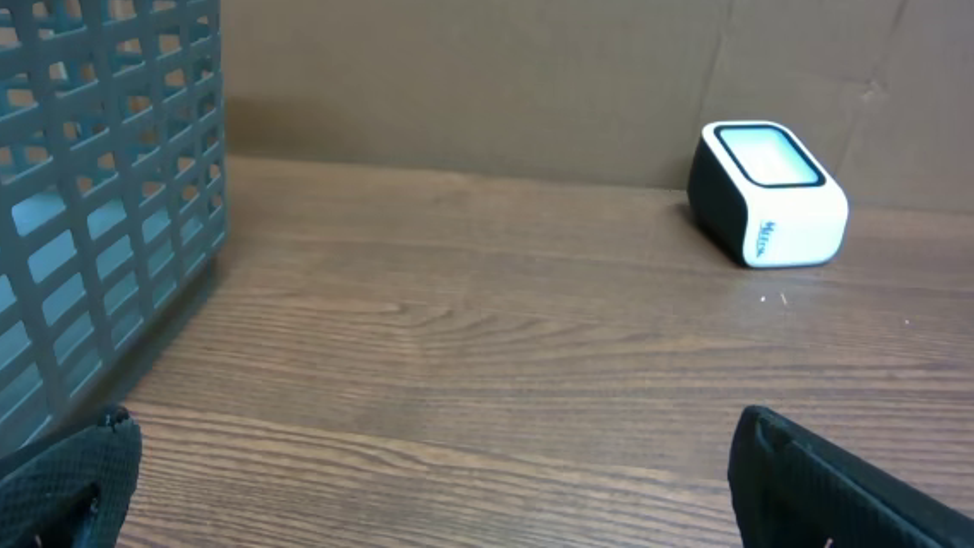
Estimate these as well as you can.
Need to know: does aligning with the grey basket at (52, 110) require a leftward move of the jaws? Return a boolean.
True

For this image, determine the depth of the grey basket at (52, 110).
22 centimetres.

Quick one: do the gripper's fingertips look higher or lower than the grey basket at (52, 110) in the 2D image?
Lower.

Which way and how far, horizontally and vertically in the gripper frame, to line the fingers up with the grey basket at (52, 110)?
Left 15 centimetres and up 2 centimetres.

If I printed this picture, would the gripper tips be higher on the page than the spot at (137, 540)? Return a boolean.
True.

